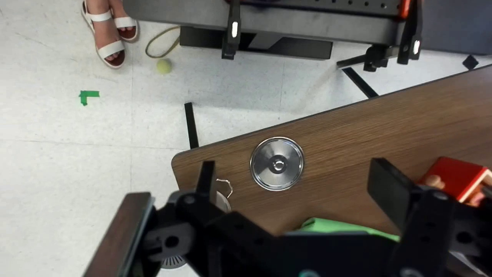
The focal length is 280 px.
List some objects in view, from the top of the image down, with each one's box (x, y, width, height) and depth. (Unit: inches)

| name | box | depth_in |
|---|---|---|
| white sandal | [81, 1, 44, 68] | 39.0 |
| white sandal | [114, 17, 24, 26] | 41.4 |
| tennis ball | [156, 59, 16, 16] | 44.4 |
| green tape | [79, 90, 21, 16] | 44.3 |
| round metal lid | [250, 137, 54, 54] | 19.5 |
| green cloth | [300, 218, 99, 24] | 19.6 |

